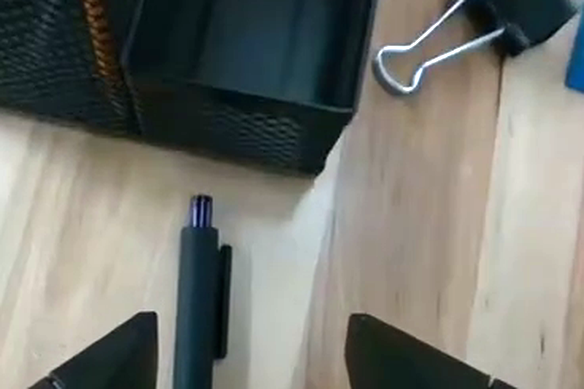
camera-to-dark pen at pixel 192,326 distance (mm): 130
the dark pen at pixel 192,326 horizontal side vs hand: left
